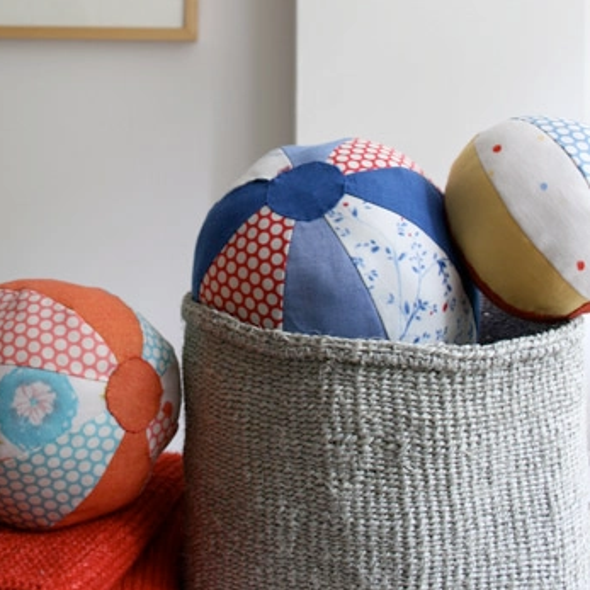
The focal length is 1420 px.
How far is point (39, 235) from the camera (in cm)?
199.3
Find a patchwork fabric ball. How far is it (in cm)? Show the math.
Location: (335, 249)
Edges: (206, 225), (468, 279)
Apparent size = sqrt((468 - 206)^2 + (279 - 225)^2) = 268 px
True size: about 15.9 cm
Depth = focal length * true size / apparent size = 1420 * 15.9 / 268 = 84.2 cm
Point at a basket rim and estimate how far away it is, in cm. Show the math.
Location: (380, 347)
Edges: (186, 334), (580, 347)
Apparent size = sqrt((580 - 186)^2 + (347 - 334)^2) = 394 px
True size: about 22.8 cm
Depth = focal length * true size / apparent size = 1420 * 22.8 / 394 = 82.2 cm
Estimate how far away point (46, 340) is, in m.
0.861
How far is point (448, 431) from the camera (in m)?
0.813
